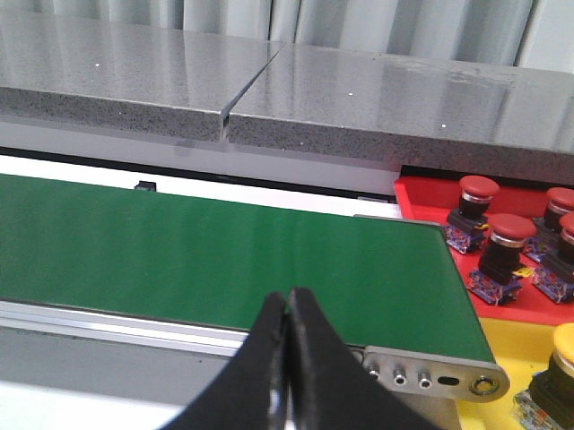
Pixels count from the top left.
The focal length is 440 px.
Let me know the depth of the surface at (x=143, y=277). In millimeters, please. ~287 millimeters
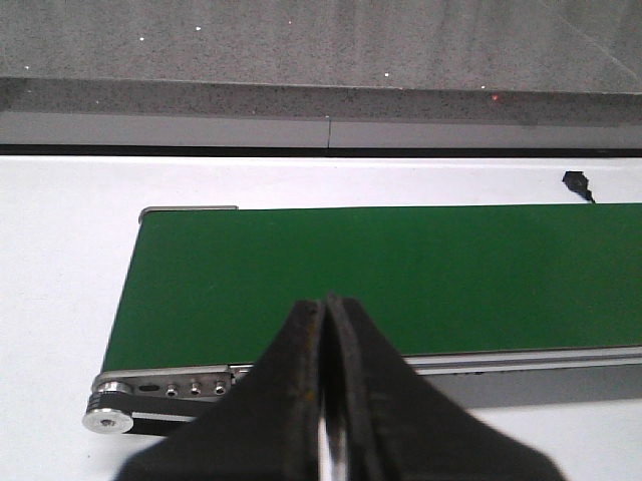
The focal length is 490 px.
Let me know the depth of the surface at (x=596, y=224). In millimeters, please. ~434 millimeters
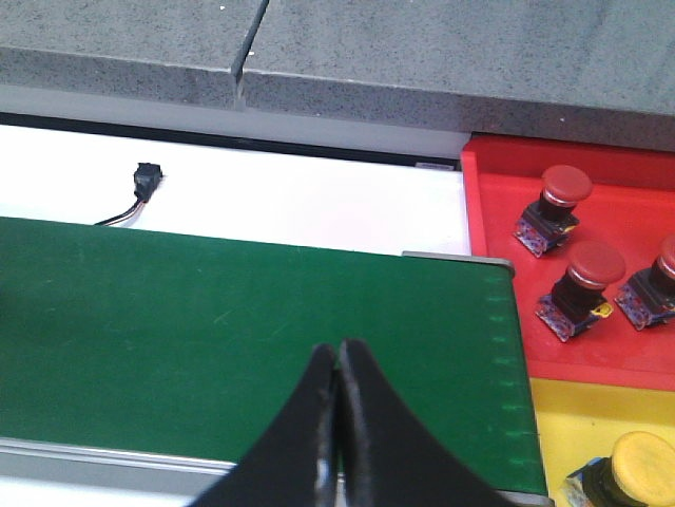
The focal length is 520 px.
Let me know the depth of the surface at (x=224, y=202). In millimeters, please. ~484 millimeters
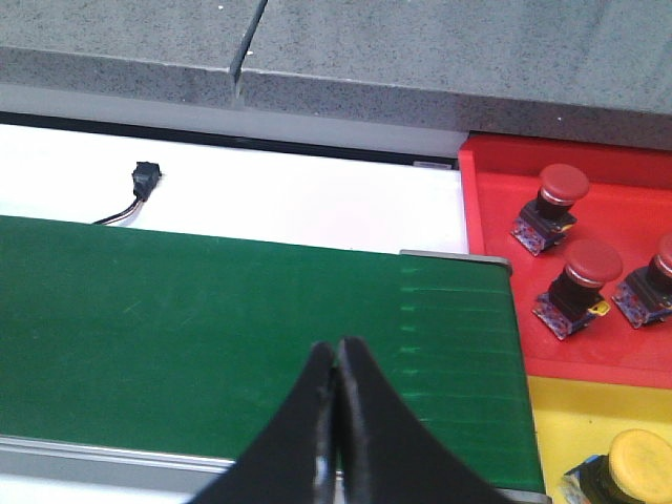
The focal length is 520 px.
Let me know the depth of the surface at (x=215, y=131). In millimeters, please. ~532 millimeters
